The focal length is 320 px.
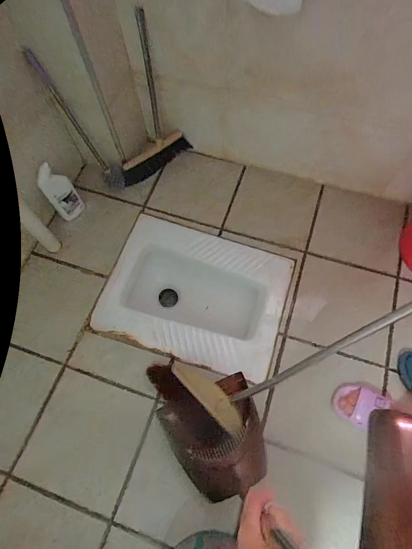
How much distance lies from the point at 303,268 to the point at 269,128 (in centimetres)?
55.6

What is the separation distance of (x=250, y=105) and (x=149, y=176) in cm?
45.7

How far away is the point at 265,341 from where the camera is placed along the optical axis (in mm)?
1008

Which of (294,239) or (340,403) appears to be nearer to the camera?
(340,403)

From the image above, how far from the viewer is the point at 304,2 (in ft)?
2.31

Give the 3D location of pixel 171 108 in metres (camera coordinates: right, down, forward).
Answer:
(-0.125, -0.610, 1.177)

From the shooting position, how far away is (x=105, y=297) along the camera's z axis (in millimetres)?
1100

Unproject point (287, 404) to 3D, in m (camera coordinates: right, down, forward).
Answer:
(0.235, 0.374, 0.916)

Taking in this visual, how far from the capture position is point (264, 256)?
1123 mm

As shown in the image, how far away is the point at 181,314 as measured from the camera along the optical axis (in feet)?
3.97

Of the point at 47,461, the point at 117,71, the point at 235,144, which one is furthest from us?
the point at 235,144

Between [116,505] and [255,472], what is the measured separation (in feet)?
1.24

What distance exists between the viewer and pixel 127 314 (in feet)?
3.41

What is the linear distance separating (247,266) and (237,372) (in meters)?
0.37

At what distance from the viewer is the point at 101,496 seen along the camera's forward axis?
0.84 meters

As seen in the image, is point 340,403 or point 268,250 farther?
point 268,250

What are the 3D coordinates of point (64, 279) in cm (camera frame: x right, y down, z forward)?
(-49.1, 1.7, 110.5)

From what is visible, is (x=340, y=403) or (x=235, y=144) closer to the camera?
(x=340, y=403)

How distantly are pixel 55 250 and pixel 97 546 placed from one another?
0.87 meters

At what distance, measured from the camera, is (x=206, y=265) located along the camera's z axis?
115.6 cm

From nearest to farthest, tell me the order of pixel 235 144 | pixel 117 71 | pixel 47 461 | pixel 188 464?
pixel 188 464
pixel 47 461
pixel 117 71
pixel 235 144

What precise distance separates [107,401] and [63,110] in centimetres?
93.0

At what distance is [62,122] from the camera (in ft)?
3.52
